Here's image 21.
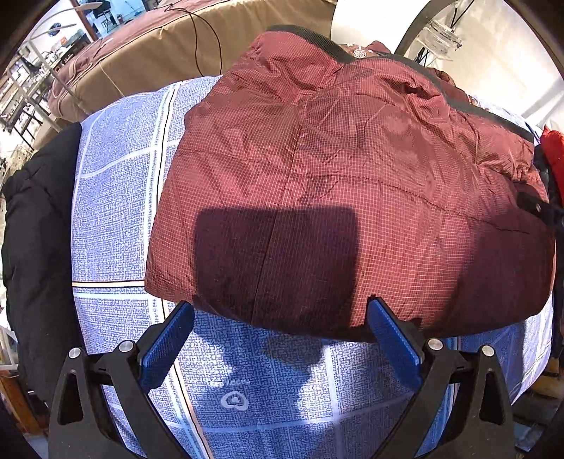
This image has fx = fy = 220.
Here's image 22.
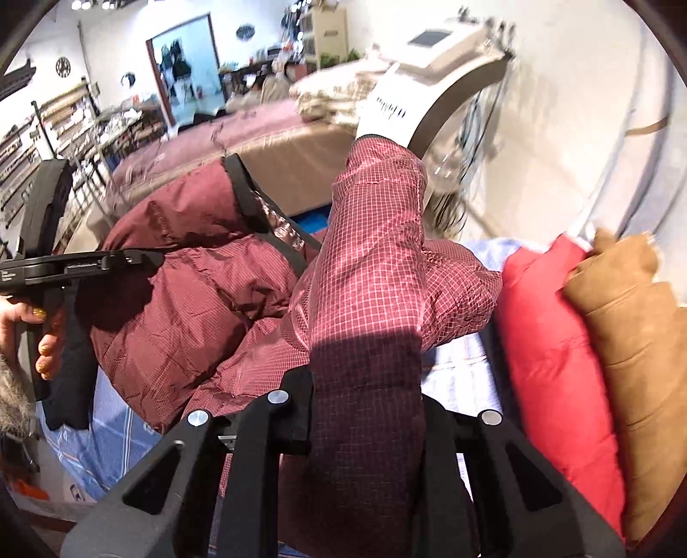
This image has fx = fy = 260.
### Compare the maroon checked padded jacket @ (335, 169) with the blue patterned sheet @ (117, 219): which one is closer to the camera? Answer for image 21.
maroon checked padded jacket

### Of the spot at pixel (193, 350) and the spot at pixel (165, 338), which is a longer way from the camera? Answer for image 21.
spot at pixel (193, 350)

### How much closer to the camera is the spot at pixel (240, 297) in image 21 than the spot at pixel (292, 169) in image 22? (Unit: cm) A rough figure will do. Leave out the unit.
99

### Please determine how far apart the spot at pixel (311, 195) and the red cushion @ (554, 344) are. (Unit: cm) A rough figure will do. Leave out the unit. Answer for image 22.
122

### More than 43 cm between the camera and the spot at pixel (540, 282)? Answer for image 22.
No

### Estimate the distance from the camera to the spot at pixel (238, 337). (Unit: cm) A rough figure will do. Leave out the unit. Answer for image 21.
18

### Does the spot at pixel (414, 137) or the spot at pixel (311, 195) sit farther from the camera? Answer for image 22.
spot at pixel (311, 195)

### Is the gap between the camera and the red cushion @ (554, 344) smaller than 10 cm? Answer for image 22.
No

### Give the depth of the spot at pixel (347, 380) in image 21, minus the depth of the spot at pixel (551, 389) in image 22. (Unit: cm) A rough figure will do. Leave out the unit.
-4

